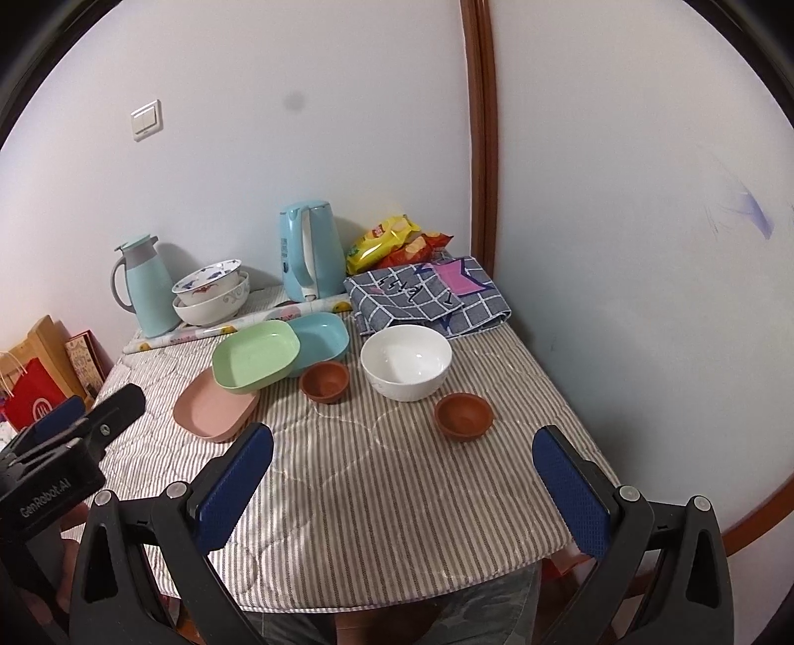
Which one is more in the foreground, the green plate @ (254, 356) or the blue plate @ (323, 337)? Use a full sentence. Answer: Between the green plate @ (254, 356) and the blue plate @ (323, 337), the one more in the foreground is the green plate.
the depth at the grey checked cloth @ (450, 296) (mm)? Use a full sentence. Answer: In this image, the depth of the grey checked cloth @ (450, 296) is roughly 549 millimeters.
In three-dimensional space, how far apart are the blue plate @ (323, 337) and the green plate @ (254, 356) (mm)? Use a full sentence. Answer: The green plate @ (254, 356) lies at a distance from the blue plate @ (323, 337) of about 129 millimeters.
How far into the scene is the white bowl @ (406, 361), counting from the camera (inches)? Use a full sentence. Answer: The white bowl @ (406, 361) sits 17.6 inches from the camera.
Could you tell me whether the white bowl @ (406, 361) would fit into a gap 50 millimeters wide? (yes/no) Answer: no
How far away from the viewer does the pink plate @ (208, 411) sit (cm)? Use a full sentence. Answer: The depth of the pink plate @ (208, 411) is 39.9 centimeters.
